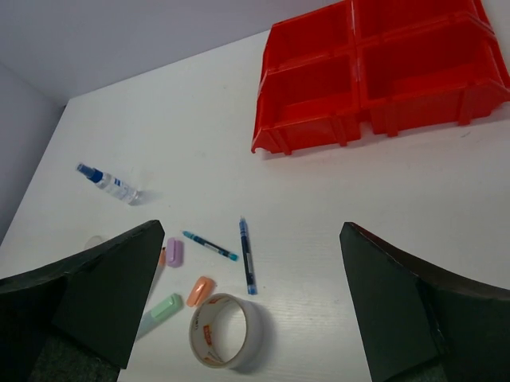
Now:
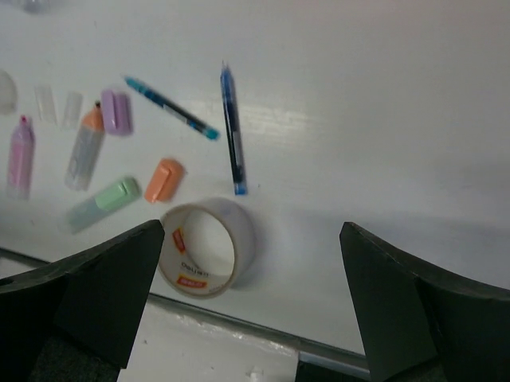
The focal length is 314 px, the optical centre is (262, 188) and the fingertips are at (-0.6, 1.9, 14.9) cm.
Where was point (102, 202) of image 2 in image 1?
[155, 313]
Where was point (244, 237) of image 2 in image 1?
[253, 319]
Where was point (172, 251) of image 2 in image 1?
[202, 341]
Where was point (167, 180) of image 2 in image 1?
[202, 290]
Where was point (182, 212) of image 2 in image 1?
[211, 307]
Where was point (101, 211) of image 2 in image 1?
[154, 320]
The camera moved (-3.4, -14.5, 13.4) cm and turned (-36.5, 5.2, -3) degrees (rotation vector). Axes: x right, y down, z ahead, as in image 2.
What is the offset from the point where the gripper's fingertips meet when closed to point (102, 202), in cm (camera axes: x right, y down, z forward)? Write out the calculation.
Match in image 1: (155, 313)
Lens distortion: small
Corrected for the turn = (155, 313) rotated by (36.5, -5.2, 3) degrees = (125, 99)
Parallax in y = 99 − 202 = -103 px
Pixels from centre = 99 − 188 = -89 px
Depth = (focal length × move down − pixels from centre × move ahead) / parallax = (314 × (-14.5) − (-89) × 13.4) / (-103) = (-4553 − (-1192.6)) / (-103) = -3360.4 / (-103) = 32.6 cm
Right of the camera = (x − centre x) × depth / focal length = (102 − 262) × 32.6 / 314 = -16.6 cm
Down from the camera = (y − centre y) × depth / focal length = (202 − 188) × 32.6 / 314 = 1.5 cm
Offset = (right, down, depth) − fingertips = (-16.6, 1.5, 32.6) − (-0.6, 1.9, 14.9) = (-16.0, -0.4, 17.7) cm
Is that point where the fingertips would close? no
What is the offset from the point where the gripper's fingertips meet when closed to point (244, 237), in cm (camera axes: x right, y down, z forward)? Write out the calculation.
Match in image 1: (253, 319)
Lens distortion: small
Corrected for the turn = (253, 319) rotated by (36.5, -5.2, 3) degrees = (223, 109)
Parallax in y = 109 − 237 = -128 px
Pixels from centre = 109 − 188 = -79 px
Depth = (focal length × move down − pixels from centre × move ahead) / parallax = (314 × (-14.5) − (-79) × 13.4) / (-128) = (-4553 − (-1058.6)) / (-128) = -3494.4 / (-128) = 27.3 cm
Right of the camera = (x − centre x) × depth / focal length = (244 − 262) × 27.3 / 314 = -1.6 cm
Down from the camera = (y − centre y) × depth / focal length = (237 − 188) × 27.3 / 314 = 4.3 cm
Offset = (right, down, depth) − fingertips = (-1.6, 4.3, 27.3) − (-0.6, 1.9, 14.9) = (-1.0, 2.4, 12.4) cm
Is that point where the fingertips would close? no
